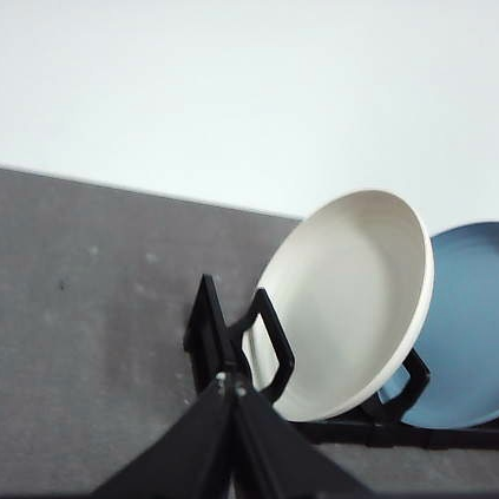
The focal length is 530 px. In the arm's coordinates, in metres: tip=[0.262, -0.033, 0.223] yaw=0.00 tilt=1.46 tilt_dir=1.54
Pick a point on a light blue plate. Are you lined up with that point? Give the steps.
Light blue plate: at (496, 336)
Where the gripper would land if it went straight down: below the picture
Offset right in the picture ≈ 0.258 m
Offset up in the picture ≈ 0.280 m
Picture right, in the arm's axes = (cos(yaw), sin(yaw)) = (cos(0.00), sin(0.00)) = (1.000, 0.000)
Picture up, in the arm's axes = (-sin(yaw), cos(yaw)) = (0.000, 1.000)
Move = offset right × picture right + offset up × picture up = 0.258 × (1.000, 0.000) + 0.280 × (0.000, 1.000) = (0.258, 0.280) m
Target = tip + move = (0.262, -0.033) + (0.258, 0.280) = (0.520, 0.247) m
Distance to move = √(0.258² + 0.280²) = 0.381 m
Lined up (within 0.02 m)? 0.381 ≥ 0.02, so no
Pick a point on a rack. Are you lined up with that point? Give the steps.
Rack: at (372, 424)
Where the gripper would land if it went straight down: below the picture
Offset right in the picture ≈ 0.173 m
Offset up in the picture ≈ 0.243 m
Picture right, in the arm's axes = (cos(yaw), sin(yaw)) = (cos(0.00), sin(0.00)) = (1.000, 0.000)
Picture up, in the arm's axes = (-sin(yaw), cos(yaw)) = (0.000, 1.000)
Move = offset right × picture right + offset up × picture up = 0.173 × (1.000, 0.000) + 0.243 × (0.000, 1.000) = (0.173, 0.243) m
Target = tip + move = (0.262, -0.033) + (0.173, 0.243) = (0.435, 0.210) m
Distance to move = √(0.173² + 0.243²) = 0.298 m
Lined up (within 0.02 m)? 0.298 ≥ 0.02, so no
